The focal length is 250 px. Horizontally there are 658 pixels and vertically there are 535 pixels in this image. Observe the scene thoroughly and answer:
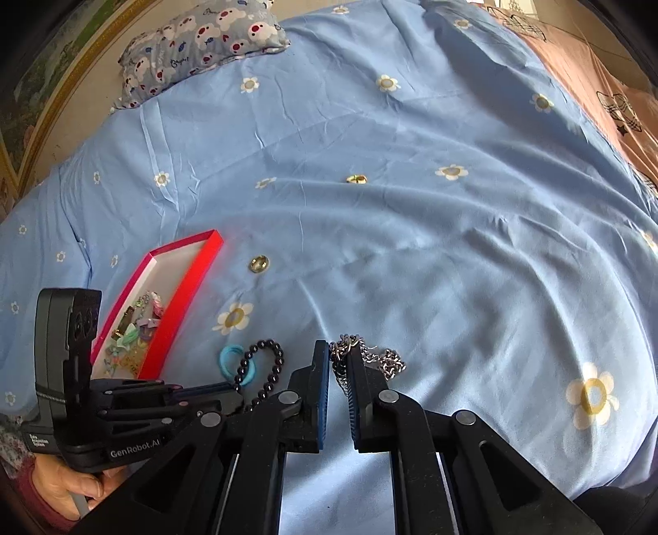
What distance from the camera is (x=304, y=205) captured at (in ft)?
1.10

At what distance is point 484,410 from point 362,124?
494mm

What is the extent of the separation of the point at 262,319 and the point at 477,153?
1.320ft

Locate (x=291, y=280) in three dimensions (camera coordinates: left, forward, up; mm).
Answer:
(43, 255, 1)

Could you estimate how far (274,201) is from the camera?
1.244 feet

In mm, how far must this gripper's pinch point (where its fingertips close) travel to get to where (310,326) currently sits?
77

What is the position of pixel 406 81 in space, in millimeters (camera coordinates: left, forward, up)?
(-149, 387, 415)

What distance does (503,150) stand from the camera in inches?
12.54

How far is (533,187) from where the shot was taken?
22.6 centimetres

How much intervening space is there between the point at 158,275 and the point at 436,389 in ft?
1.54

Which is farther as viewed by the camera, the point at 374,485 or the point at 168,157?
the point at 168,157

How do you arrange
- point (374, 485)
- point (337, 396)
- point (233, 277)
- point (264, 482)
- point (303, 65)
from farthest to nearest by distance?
1. point (303, 65)
2. point (233, 277)
3. point (337, 396)
4. point (374, 485)
5. point (264, 482)

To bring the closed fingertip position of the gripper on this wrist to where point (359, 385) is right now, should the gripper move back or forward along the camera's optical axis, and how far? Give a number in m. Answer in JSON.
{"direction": "back", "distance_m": 0.042}

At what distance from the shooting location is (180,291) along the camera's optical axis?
0.928 ft

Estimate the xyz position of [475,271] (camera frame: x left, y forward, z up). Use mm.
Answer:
(-116, 185, 9)

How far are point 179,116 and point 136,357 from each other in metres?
0.59

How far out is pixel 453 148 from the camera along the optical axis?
1.153ft

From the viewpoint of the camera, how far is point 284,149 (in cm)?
47.2

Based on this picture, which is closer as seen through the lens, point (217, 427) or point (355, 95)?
point (217, 427)

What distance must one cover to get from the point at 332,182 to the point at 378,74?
0.31m

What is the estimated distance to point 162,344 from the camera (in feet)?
0.79

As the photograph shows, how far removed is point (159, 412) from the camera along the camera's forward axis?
0.12 meters

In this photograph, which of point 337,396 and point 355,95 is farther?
point 355,95

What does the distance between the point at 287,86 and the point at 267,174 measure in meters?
0.23

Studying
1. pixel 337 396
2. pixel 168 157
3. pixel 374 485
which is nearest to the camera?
pixel 374 485

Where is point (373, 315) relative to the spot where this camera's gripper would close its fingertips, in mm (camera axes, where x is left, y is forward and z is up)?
(-29, 63, 11)

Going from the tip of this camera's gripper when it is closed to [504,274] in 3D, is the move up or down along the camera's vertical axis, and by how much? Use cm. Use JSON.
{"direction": "up", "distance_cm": 4.2}
